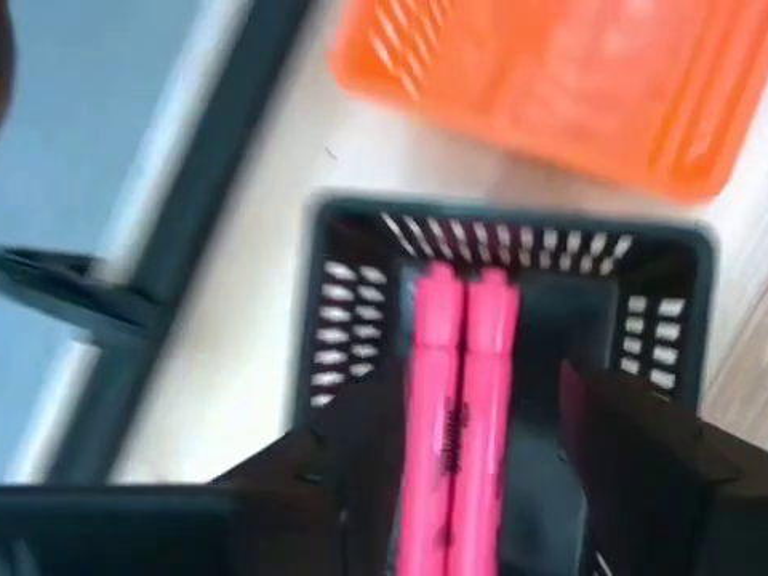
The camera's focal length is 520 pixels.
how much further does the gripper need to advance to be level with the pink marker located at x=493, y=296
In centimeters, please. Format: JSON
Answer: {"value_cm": 6.8}
